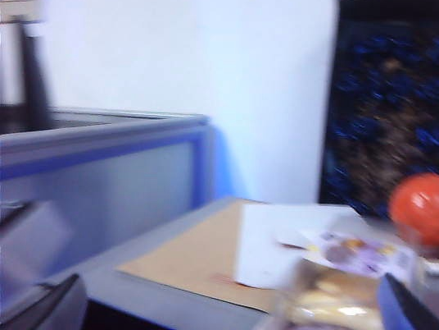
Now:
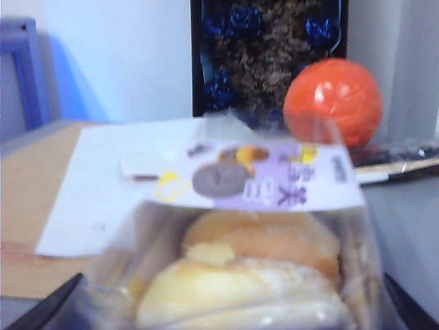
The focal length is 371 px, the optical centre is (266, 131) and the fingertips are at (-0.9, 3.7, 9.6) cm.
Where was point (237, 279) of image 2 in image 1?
[336, 299]
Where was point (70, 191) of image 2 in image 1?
[246, 248]
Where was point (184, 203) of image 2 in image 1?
[321, 263]
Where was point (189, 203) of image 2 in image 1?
[323, 263]
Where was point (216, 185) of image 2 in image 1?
[336, 257]
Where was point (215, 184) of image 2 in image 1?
[336, 257]
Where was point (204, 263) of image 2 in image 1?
[325, 292]
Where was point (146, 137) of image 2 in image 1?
[288, 217]
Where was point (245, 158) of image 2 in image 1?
[352, 246]
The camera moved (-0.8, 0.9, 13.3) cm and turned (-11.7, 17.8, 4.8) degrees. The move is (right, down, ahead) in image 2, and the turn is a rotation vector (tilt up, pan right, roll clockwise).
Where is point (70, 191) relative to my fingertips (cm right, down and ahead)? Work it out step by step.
In image 1: (246, 248)
Lens distortion: small
With the camera's turn undone = (246, 248) rotated by (11.7, -17.8, -4.8) degrees = (135, 179)
Parallax in x = 135 - 70 = 65 px
Pixels from centre = 135 - 266 = -131 px
Depth = (focal length * move right - pixels from centre * move ahead) / parallax = (371 * (-0.8) - (-131) * 13.3) / 65 = (-296.8 - (-1742.3)) / 65 = 1445.5 / 65 = 22.2 cm
Right of the camera ~ -11.6 cm
Down from the camera ~ 3.5 cm
Offset = (right, down, depth) - fingertips = (-11.6, 3.5, 22.2) - (-0.9, 3.7, 9.6) = (-10.7, -0.2, 12.6) cm
Is that point where the fingertips would close? no
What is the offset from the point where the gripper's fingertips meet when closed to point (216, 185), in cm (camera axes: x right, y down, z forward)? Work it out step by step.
In image 1: (336, 257)
Lens distortion: small, but the point shifts too little to triangulate reliably
Depth by eye ~ 10.9 cm
Right of the camera = (x - centre x) * depth / focal length = (216 - 266) * 10.9 / 371 = -1.5 cm
Down from the camera = (y - centre y) * depth / focal length = (185 - 131) * 10.9 / 371 = 1.6 cm
Offset = (right, down, depth) - fingertips = (-1.5, 1.6, 10.9) - (-0.9, 3.7, 9.6) = (-0.6, -2.1, 1.3) cm
Is that point where the fingertips would close? no
